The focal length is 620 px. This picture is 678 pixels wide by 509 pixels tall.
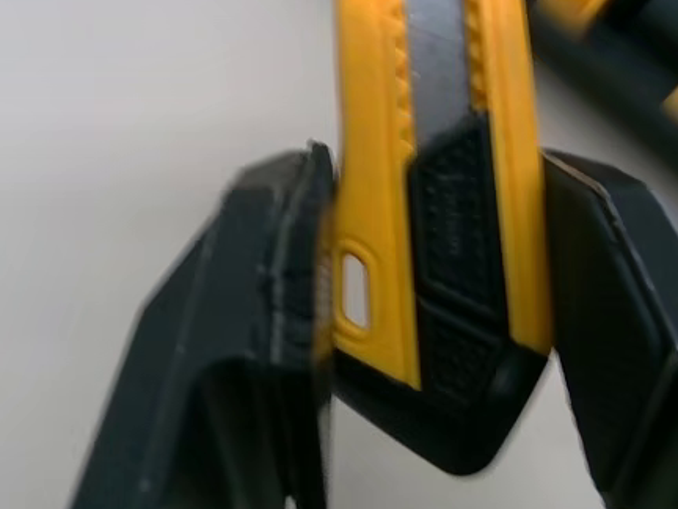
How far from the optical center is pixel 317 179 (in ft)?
0.265

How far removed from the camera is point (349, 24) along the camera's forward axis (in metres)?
0.093

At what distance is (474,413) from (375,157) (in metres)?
0.038

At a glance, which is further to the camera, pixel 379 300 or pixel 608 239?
pixel 379 300

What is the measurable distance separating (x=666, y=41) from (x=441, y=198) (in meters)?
0.142

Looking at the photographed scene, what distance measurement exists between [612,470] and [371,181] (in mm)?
48

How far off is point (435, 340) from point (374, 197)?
0.071 ft

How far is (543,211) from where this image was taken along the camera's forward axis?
0.082 metres

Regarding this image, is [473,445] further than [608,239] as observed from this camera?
Yes

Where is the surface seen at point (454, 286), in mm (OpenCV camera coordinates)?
(16, 4, 84)

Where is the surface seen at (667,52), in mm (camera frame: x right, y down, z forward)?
(102, -63, 180)

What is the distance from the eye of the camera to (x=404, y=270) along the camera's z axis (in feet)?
0.284

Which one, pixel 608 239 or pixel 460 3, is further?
pixel 460 3

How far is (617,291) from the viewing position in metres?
0.063

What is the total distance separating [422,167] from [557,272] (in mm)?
23

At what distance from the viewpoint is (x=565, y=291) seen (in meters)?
0.077

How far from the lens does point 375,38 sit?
91 mm

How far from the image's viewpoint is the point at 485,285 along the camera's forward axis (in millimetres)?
82

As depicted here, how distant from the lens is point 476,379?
0.272 feet

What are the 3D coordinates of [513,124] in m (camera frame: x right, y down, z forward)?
(0.024, -0.018, 0.083)
